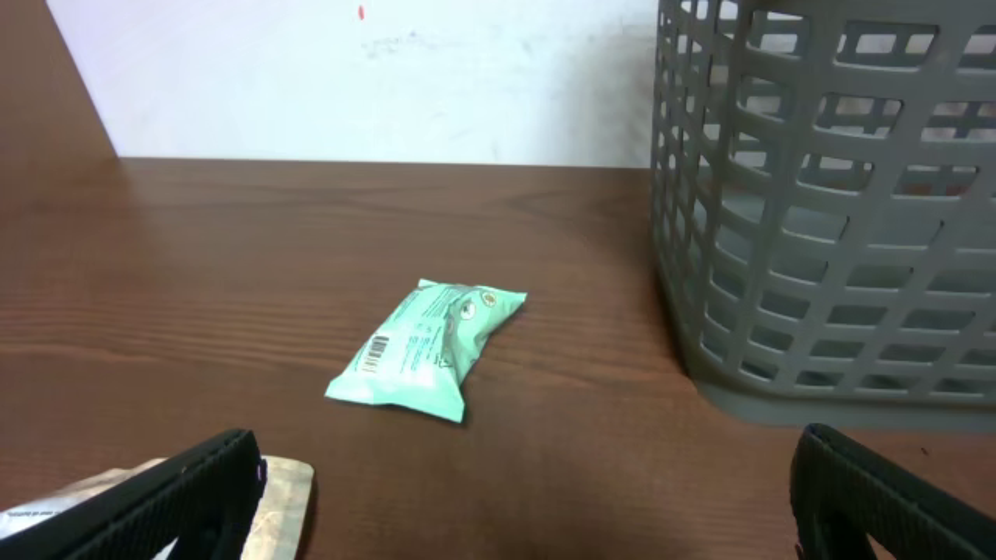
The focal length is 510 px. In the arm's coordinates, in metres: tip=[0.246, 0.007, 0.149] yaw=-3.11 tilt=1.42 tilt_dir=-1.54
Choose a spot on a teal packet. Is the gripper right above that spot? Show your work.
Teal packet: at (406, 372)
Spot straight below the gripper: below the image
Gap right in the image ≈ -0.054 m
Gap up in the image ≈ 0.150 m
Image right, in the arm's axes = (cos(yaw), sin(yaw)) = (cos(-3.11), sin(-3.11)) = (-1.000, -0.032)
Image up, in the arm's axes = (-sin(yaw), cos(yaw)) = (0.032, -1.000)
Move = gap right × image right + gap up × image up = -0.054 × (-1.000, -0.032) + 0.150 × (0.032, -1.000) = (0.059, -0.148) m
Target = tip + move = (0.246, 0.007) + (0.059, -0.148) = (0.305, -0.141) m
Length of the move = √(0.059² + (-0.148)²) = 0.159 m
Lined up (within 0.02 m)? 0.159 ≥ 0.02, so no
